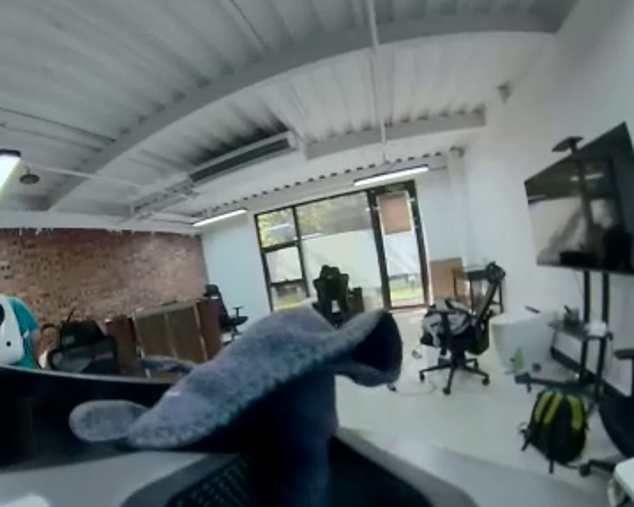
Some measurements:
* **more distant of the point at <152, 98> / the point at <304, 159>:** the point at <304, 159>
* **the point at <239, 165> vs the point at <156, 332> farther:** the point at <239, 165>
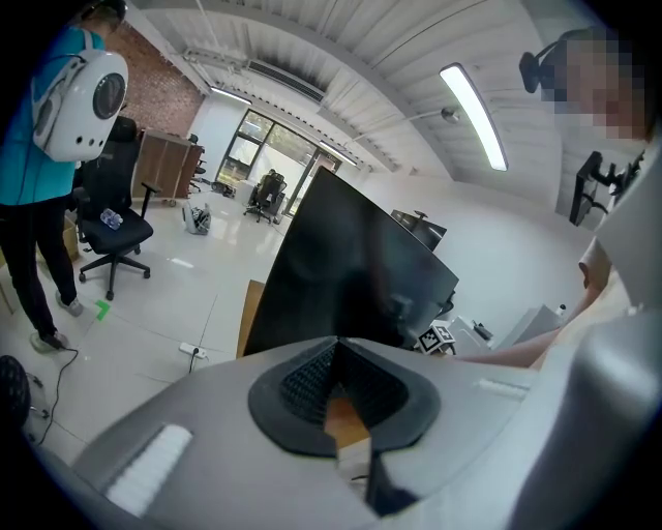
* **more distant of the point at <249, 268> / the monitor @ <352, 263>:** the point at <249, 268>
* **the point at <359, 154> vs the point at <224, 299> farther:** the point at <359, 154>
